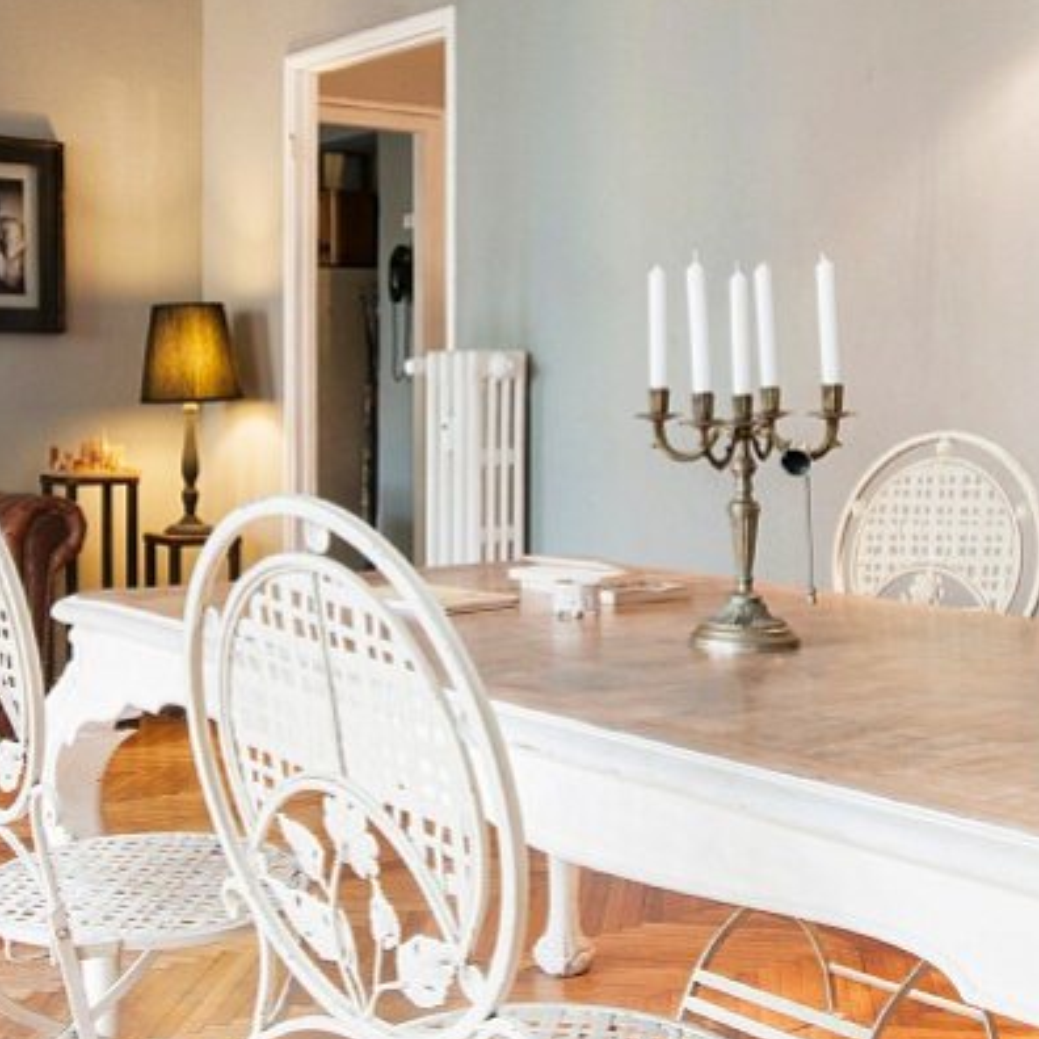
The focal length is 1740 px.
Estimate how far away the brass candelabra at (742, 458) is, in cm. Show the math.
Endpoints: (755, 390), (755, 656)
True span ~ 33.3 cm
Span in the image = 656 - 390 = 266 px
Distance from the camera = focal length * true span / span in the image = 1740 * 33.3 / 266 = 217.8 cm
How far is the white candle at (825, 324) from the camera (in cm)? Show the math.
Endpoints: (822, 255), (832, 393)
True span ~ 17.2 cm
Span in the image = sqrt((832 - 822)**2 + (393 - 255)**2) = 138 px
Distance from the camera = focal length * true span / span in the image = 1740 * 17.2 / 138 = 216.9 cm
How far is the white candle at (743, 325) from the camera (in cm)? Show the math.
Endpoints: (741, 268), (741, 399)
True span ~ 16.1 cm
Span in the image = 399 - 268 = 131 px
Distance from the camera = focal length * true span / span in the image = 1740 * 16.1 / 131 = 213.8 cm
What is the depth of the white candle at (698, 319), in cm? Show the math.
Endpoints: (695, 258), (701, 396)
True span ~ 17.1 cm
Span in the image = sqrt((701 - 695)**2 + (396 - 258)**2) = 138 px
Distance from the camera = focal length * true span / span in the image = 1740 * 17.1 / 138 = 215.6 cm
